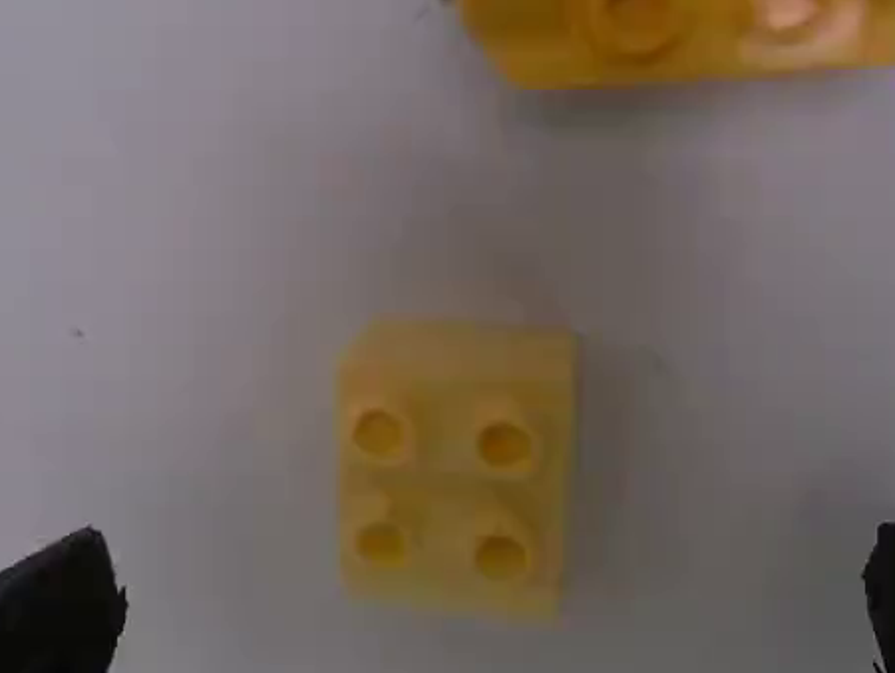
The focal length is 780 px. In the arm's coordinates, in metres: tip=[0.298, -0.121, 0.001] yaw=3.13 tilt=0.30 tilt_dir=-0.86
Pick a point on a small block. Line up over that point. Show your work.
Small block: at (440, 490)
Spot straight below the gripper: (509, 533)
Offset right in the picture ≈ -0.010 m
Offset up in the picture ≈ 0.005 m
Picture right, in the arm's axes = (cos(yaw), sin(yaw)) = (cos(3.13), sin(3.13)) = (-1.000, 0.012)
Picture up, in the arm's axes = (-sin(yaw), cos(yaw)) = (-0.012, -1.000)
Move = offset right · picture right + offset up · picture up = -0.010 · (-1.000, 0.012) + 0.005 · (-0.012, -1.000) = (0.010, -0.005) m
New position = tip + move = (0.298, -0.121) + (0.010, -0.005) = (0.308, -0.126) m
Length of the move = √(0.010² + (-0.005)²) = 0.011 m
Already lined up (within 0.02 m)? 0.011 < 0.02, so yes
